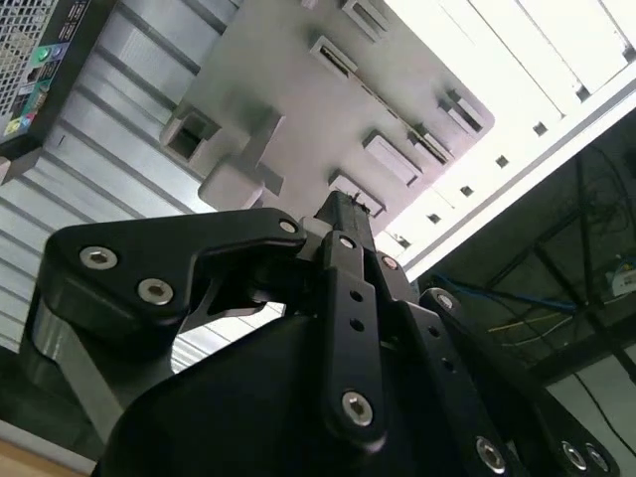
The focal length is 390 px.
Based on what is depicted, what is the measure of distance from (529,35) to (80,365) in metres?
0.36

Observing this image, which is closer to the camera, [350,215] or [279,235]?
[279,235]

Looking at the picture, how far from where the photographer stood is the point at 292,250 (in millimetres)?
110

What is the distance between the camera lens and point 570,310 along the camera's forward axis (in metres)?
1.14

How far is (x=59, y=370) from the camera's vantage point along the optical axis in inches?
3.03

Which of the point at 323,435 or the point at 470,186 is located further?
the point at 470,186

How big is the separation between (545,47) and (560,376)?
1546mm

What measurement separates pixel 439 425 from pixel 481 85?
1.053 feet

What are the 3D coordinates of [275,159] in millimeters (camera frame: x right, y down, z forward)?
(-37, -69, 354)

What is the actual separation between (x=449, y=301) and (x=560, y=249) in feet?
4.69

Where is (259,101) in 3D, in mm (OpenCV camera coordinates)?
(-48, -113, 329)

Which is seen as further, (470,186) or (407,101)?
(470,186)

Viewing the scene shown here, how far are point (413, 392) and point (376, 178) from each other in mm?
293

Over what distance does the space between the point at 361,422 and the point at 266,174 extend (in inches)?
11.86

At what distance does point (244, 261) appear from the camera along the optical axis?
4.08 inches

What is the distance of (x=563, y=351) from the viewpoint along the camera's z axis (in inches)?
59.46

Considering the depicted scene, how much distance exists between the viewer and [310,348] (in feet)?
0.26

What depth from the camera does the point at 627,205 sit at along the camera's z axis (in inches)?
49.12

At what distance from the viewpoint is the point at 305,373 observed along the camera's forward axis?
0.07 meters

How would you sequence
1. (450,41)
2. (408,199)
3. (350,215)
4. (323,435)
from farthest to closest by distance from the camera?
1. (408,199)
2. (450,41)
3. (350,215)
4. (323,435)

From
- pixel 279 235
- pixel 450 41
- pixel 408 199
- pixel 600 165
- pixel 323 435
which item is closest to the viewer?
pixel 323 435

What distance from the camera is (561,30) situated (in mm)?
301

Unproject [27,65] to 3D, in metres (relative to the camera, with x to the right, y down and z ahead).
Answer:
(-0.202, -0.120, 0.272)
